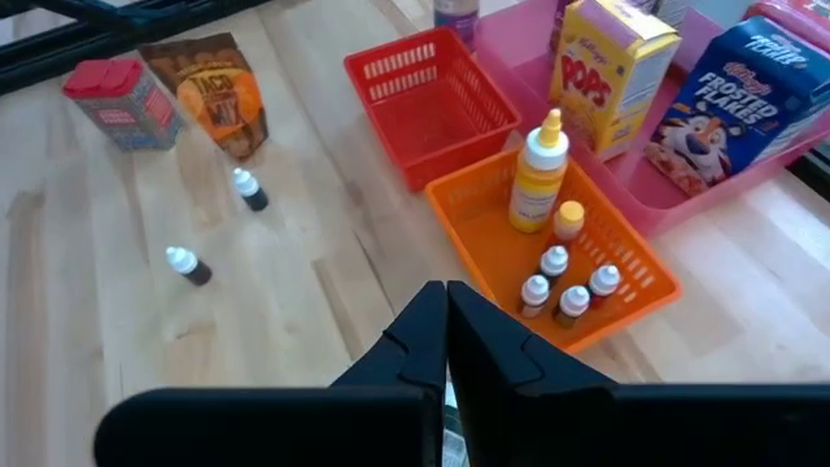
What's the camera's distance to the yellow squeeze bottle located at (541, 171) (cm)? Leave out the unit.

28.5

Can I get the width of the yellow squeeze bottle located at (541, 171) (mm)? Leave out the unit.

32

